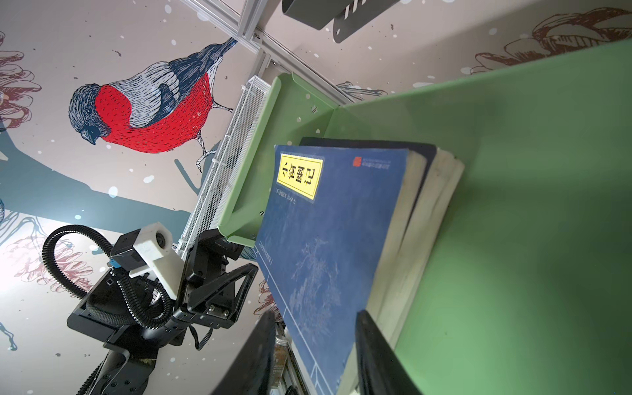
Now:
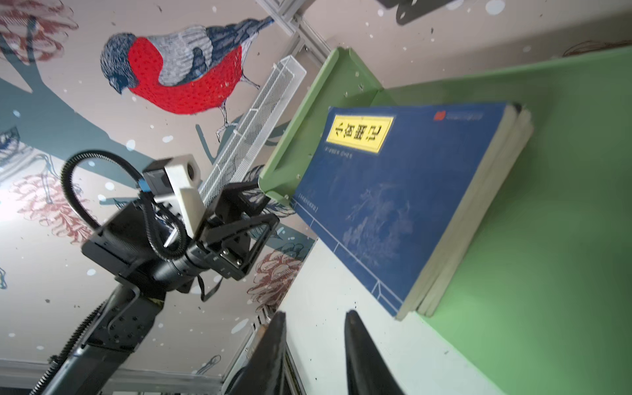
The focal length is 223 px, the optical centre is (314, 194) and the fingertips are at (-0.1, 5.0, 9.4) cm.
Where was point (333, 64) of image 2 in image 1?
[278, 91]
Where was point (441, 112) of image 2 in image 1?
[358, 157]
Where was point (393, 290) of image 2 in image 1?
[326, 378]
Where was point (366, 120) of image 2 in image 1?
[303, 161]
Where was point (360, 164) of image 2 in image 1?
[301, 212]
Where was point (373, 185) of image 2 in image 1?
[310, 240]
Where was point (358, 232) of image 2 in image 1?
[300, 297]
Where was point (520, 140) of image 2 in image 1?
[445, 182]
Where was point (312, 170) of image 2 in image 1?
[268, 214]
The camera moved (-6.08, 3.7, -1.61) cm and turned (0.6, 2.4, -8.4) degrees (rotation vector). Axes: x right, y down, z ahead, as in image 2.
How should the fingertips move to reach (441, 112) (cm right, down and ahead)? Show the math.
Same point in image 1: (358, 157)
Lens distortion: small
Without the rotation = (358, 157) rotated by (-0.6, -2.4, 8.4) degrees = (353, 166)
Disparity in x = 353 - 441 = -88 px
Pixels from centre = 353 - 314 = 39 px
Depth = (focal length * move right - pixels from centre * move ahead) / disparity = (223 * (-6.08) - 39 * (-1.61)) / (-88) = (-1355.84 - (-62.79)) / (-88) = -1293.05 / (-88) = 14.7 cm
Right of the camera ≈ 8.3 cm
Down from the camera ≈ -5.1 cm
Offset = (right, down, depth) - fingertips = (8.3, -5.1, 14.7) - (-0.1, 5.0, 9.4) = (8.4, -10.1, 5.3) cm
Is that point where the fingertips would close? no
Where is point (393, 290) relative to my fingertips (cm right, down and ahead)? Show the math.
Same point in image 1: (326, 378)
Lens distortion: small
Without the rotation = (326, 378) rotated by (-0.6, -2.4, 8.4) degrees = (289, 381)
Disparity in x = 289 - 393 = -104 px
Pixels from centre = 289 - 314 = -25 px
Depth = (focal length * move right - pixels from centre * move ahead) / disparity = (223 * (-6.08) - (-25) * (-1.61)) / (-104) = (-1355.84 - 40.25) / (-104) = -1396.09 / (-104) = 13.4 cm
Right of the camera ≈ 4.8 cm
Down from the camera ≈ 5.5 cm
Offset = (right, down, depth) - fingertips = (4.8, 5.5, 13.4) - (-0.1, 5.0, 9.4) = (4.9, 0.5, 4.0) cm
Is that point where the fingertips would close? no
